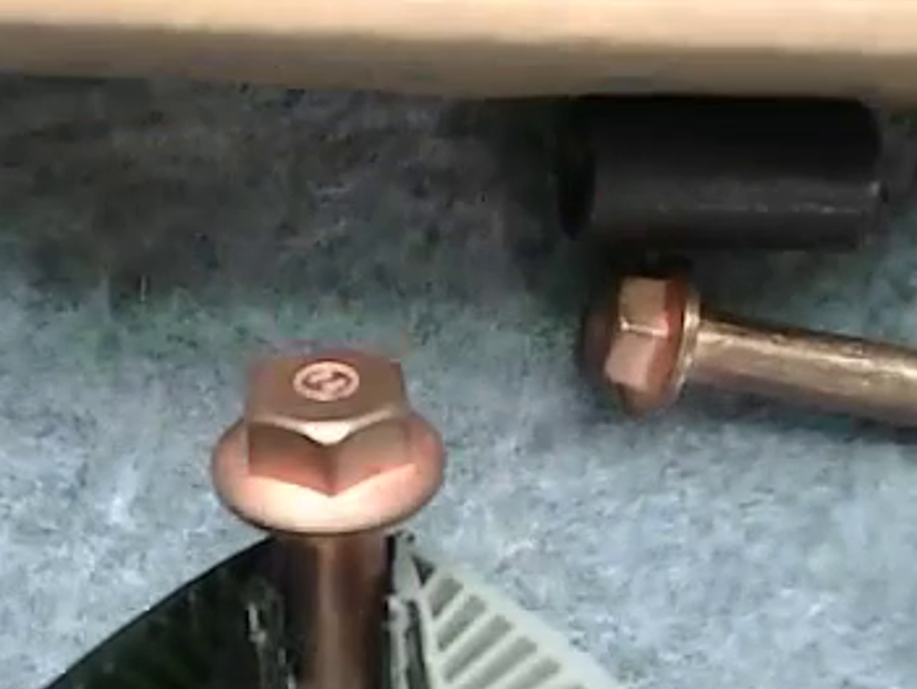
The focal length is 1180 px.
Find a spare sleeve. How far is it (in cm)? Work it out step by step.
Location: (724, 171)
Edge pixels: (559, 172), (881, 172)
Size in the image = 881 − 559 = 322 px
True size ≈ 3.8 cm
Distance = focal length × true size / size in the image = 1180 × 3.8 / 322 = 13.9 cm
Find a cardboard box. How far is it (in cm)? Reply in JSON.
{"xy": [310, 22], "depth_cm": 10.1}
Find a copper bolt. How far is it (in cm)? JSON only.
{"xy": [328, 459], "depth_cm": 11.0}
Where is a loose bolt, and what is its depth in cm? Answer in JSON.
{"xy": [858, 375], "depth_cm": 15.0}
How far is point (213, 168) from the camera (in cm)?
15.4
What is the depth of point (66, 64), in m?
0.134
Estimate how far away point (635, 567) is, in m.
0.164
